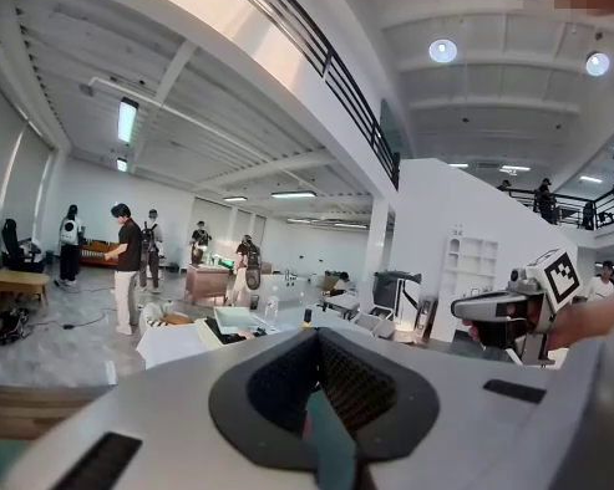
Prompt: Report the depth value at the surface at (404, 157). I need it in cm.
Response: 543.3 centimeters, roughly.

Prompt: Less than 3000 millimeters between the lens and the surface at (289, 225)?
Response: no

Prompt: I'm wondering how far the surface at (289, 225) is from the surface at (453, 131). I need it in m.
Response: I get 6.706 meters.

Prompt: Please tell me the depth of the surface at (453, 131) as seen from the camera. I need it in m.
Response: I'd say 4.561 meters.

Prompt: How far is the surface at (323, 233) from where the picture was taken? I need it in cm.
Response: Estimated at 642.0 centimeters.

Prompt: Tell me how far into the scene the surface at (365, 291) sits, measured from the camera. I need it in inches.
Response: The depth is 98.2 inches.

